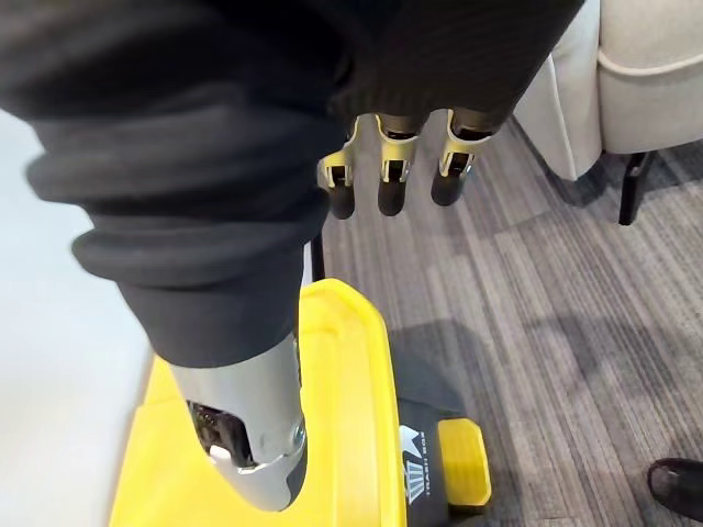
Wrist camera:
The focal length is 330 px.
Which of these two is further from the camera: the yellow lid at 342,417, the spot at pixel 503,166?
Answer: the spot at pixel 503,166
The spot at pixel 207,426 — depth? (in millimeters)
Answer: 71 mm
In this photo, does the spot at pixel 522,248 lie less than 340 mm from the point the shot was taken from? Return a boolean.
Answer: false
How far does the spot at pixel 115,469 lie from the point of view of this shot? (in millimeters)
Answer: 390 mm
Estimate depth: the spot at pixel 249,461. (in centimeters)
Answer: 7.5 cm
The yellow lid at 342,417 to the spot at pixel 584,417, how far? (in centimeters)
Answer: 45.2 cm
